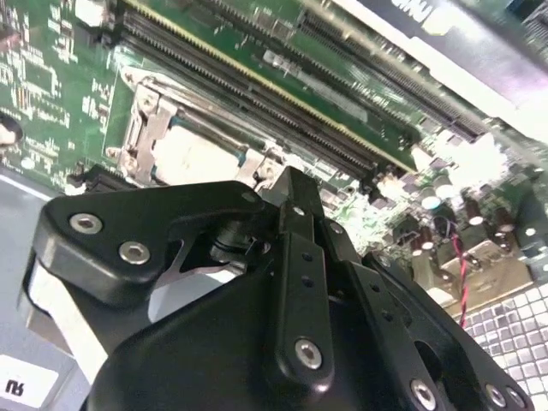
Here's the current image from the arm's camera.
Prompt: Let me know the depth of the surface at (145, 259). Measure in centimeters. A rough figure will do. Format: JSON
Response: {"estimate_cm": 7}

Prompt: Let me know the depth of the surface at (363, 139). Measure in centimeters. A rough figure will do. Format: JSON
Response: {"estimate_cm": 13}

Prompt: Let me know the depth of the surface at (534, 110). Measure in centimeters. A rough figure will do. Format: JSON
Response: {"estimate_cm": 7}

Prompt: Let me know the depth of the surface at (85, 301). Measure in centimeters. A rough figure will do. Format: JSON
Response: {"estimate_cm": 7}

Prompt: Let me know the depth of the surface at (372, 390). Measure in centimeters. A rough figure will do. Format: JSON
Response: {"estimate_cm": 7}

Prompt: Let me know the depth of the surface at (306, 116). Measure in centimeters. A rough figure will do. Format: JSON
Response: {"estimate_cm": 16}

